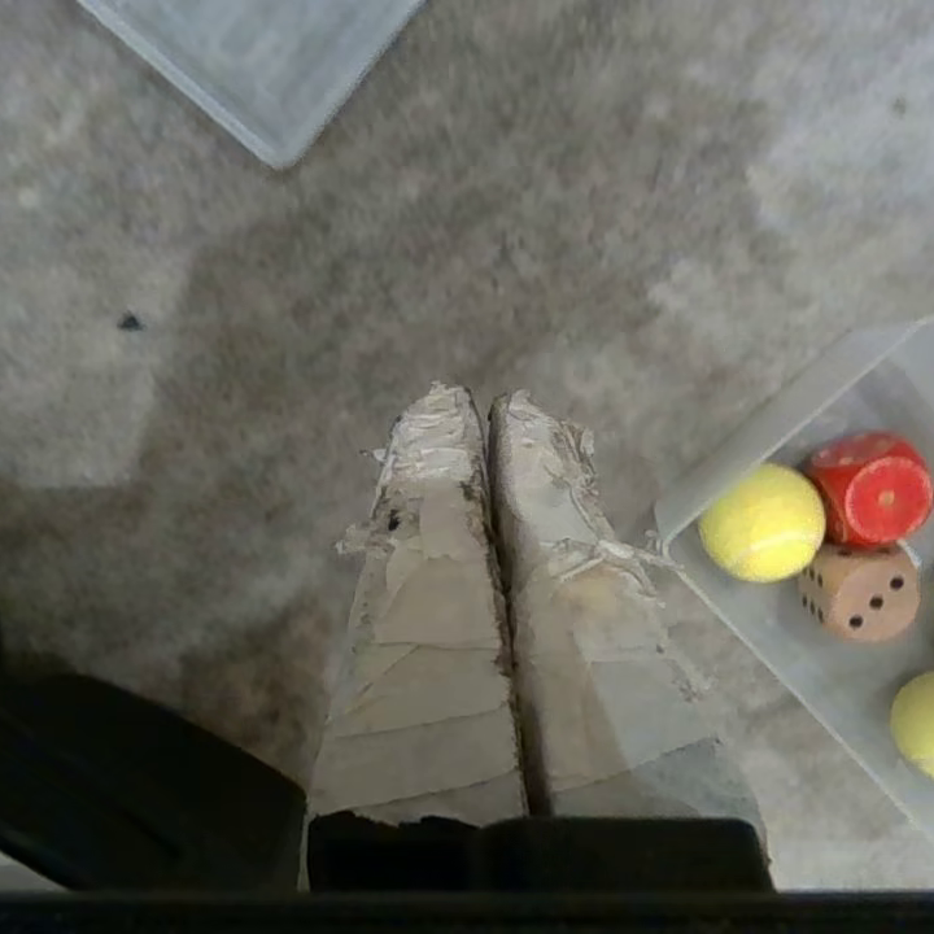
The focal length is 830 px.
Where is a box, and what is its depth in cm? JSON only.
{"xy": [906, 380], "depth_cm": 46.0}
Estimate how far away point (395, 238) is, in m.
0.466
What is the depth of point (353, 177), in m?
0.460
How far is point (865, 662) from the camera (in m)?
0.503
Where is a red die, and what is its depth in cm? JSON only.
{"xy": [871, 478], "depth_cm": 43.0}
